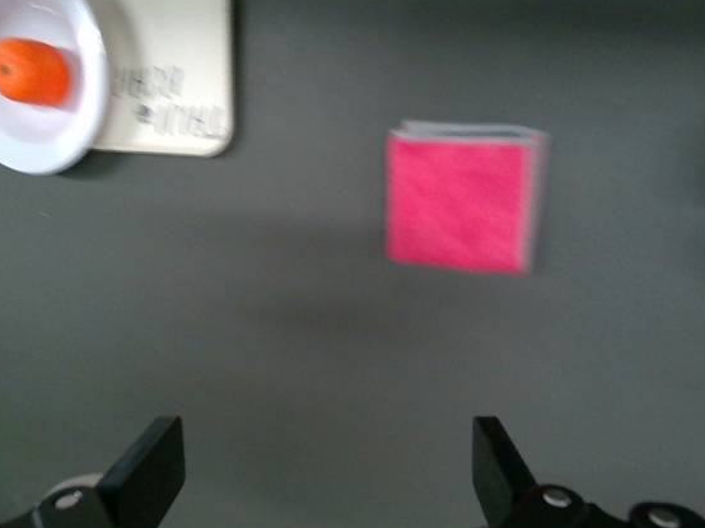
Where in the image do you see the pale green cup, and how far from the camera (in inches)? no pale green cup visible
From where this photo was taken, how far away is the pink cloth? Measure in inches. 16.4 inches
